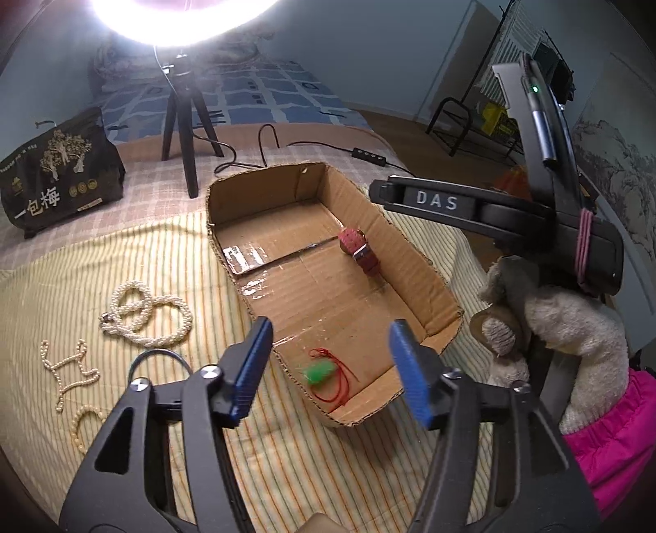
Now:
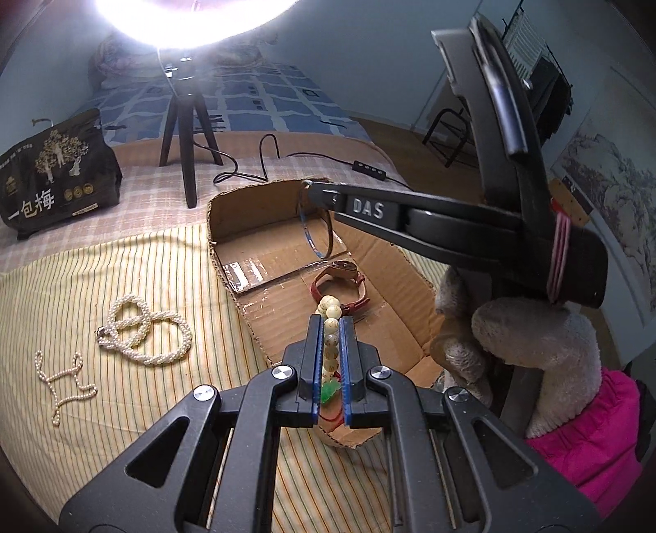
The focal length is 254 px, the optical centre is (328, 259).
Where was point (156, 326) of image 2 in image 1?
[158, 310]
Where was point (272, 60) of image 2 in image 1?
[270, 56]
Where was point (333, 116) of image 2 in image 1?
[332, 107]
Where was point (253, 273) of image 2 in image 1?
[253, 256]
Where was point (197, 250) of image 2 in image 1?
[198, 237]
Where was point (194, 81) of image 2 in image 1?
[193, 78]
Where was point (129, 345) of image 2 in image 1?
[131, 329]
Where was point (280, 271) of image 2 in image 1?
[279, 253]
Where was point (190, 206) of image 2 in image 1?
[191, 196]
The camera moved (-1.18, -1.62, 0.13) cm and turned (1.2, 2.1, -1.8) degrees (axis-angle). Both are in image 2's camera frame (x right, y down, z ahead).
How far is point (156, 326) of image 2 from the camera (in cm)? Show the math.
In image 1: (158, 310)
Lens distortion: too large to triangulate
Depth ≈ 20.3 cm
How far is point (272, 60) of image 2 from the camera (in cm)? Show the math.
In image 1: (270, 56)
Lens distortion: too large to triangulate
Depth ≈ 114.9 cm
